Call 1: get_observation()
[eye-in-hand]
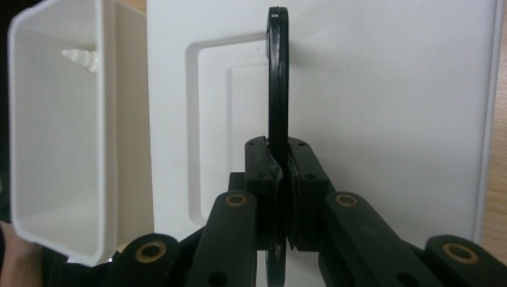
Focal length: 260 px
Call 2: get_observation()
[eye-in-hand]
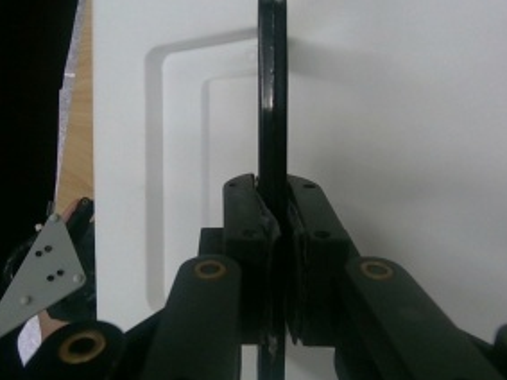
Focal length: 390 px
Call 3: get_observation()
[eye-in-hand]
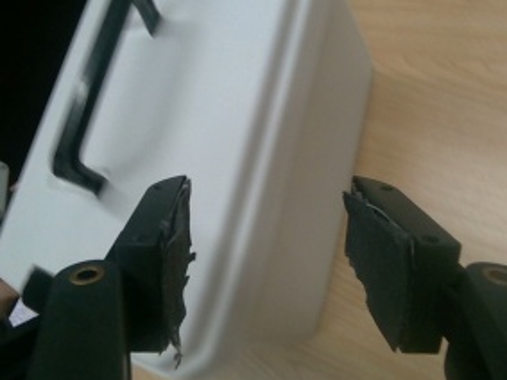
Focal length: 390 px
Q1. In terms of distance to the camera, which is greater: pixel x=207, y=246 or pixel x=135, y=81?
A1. Pixel x=135, y=81

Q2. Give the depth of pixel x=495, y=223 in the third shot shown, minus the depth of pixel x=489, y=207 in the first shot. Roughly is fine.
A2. 4 cm

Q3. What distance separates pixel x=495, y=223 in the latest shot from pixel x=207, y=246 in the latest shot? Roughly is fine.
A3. 17 cm

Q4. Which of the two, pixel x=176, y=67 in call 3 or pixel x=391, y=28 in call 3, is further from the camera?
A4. Pixel x=391, y=28 in call 3

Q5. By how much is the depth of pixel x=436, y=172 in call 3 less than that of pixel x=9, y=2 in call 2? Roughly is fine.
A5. 47 cm

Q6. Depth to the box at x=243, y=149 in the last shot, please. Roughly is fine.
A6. 16 cm

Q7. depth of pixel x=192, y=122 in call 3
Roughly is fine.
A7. 18 cm

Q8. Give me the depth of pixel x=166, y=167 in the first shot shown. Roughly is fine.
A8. 27 cm

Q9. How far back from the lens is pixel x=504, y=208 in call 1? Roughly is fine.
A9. 18 cm

